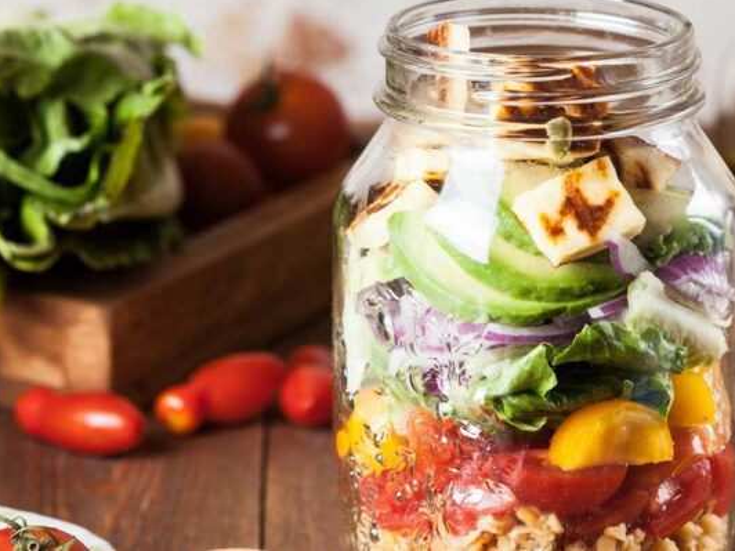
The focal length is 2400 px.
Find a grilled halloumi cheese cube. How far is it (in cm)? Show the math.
Pixel: (578, 211)
Endpoints: (524, 225), (632, 199)
Size in the image = sqrt((632 - 524)^2 + (225 - 199)^2) = 111 px
Physical size ≈ 2.6 cm
Depth = focal length * physical size / size in the image = 2400 * 2.6 / 111 = 56.2 cm
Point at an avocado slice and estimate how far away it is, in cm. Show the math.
Pixel: (460, 283)
Endpoints: (391, 247), (579, 311)
Size in the image = sqrt((579 - 391)^2 + (311 - 247)^2) = 199 px
Physical size ≈ 4.8 cm
Depth = focal length * physical size / size in the image = 2400 * 4.8 / 199 = 57.9 cm
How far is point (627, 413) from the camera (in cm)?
57.3
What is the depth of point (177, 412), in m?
0.76
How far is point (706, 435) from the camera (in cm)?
60.1
